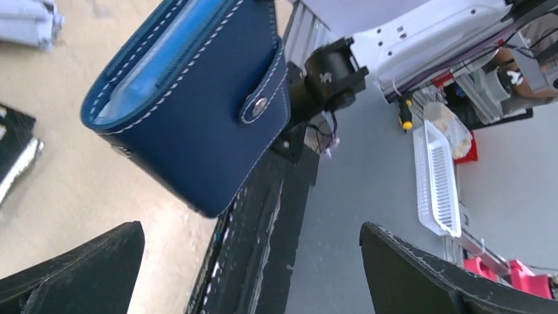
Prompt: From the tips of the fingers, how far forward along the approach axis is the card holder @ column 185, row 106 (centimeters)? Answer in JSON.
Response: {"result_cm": 1.4}

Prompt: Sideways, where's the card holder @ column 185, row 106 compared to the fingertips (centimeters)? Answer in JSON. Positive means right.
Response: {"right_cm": -1.9}

